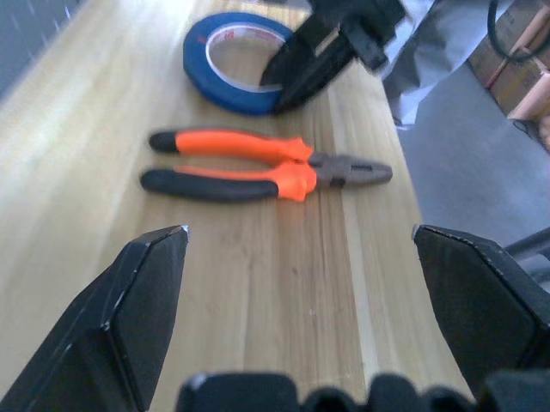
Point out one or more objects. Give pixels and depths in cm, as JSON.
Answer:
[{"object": "pliers", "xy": [294, 178], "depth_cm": 19.7}]

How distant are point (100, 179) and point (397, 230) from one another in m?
0.181

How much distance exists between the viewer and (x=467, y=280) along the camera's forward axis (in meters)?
0.077

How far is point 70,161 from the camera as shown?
20.6cm

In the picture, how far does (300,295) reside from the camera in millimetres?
176

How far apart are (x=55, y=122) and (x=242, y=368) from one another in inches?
7.77

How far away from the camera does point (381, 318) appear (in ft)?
0.573

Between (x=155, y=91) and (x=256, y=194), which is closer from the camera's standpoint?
(x=256, y=194)

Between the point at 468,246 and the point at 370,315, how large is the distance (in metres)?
0.108

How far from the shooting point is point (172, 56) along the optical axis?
0.285 meters

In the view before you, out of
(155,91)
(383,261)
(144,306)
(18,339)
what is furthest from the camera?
(155,91)

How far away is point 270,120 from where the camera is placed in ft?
0.831

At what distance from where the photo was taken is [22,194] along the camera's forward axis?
18.8cm

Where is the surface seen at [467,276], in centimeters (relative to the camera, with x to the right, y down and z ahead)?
(4.4, 1.6, 7.7)

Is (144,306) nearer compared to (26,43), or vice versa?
(144,306)

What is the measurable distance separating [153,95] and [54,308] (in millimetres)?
162

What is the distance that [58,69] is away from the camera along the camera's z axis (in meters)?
0.254

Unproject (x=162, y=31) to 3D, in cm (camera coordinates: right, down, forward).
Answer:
(-10.1, -16.0, 30.5)
